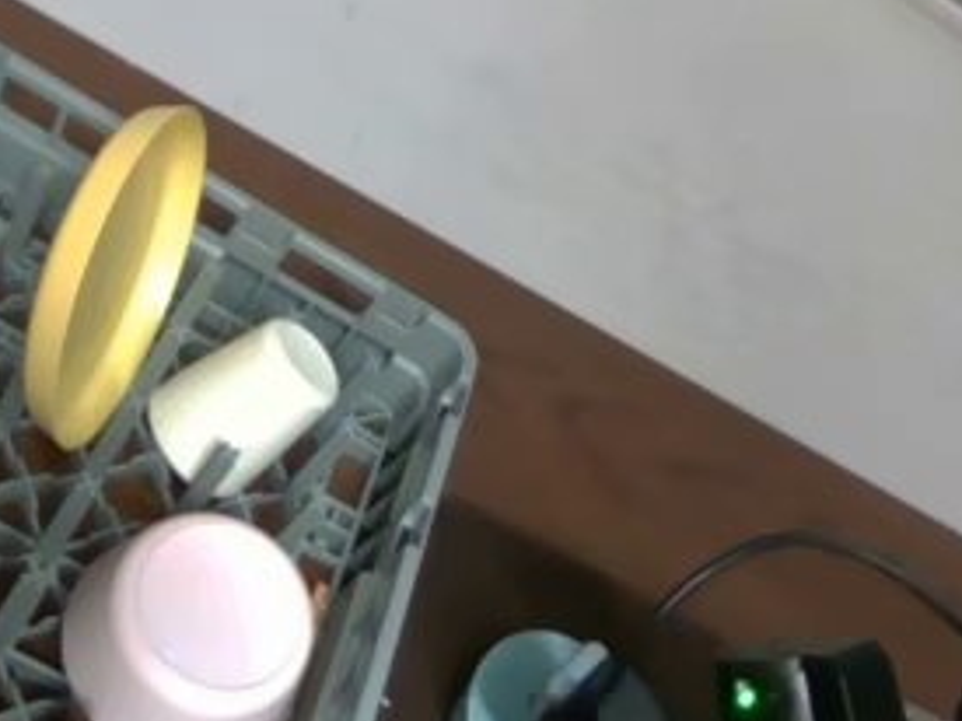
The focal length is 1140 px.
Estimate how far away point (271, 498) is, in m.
0.661
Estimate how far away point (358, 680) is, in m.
0.548
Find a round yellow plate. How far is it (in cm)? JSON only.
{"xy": [131, 215], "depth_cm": 55.8}
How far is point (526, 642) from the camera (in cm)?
66.5
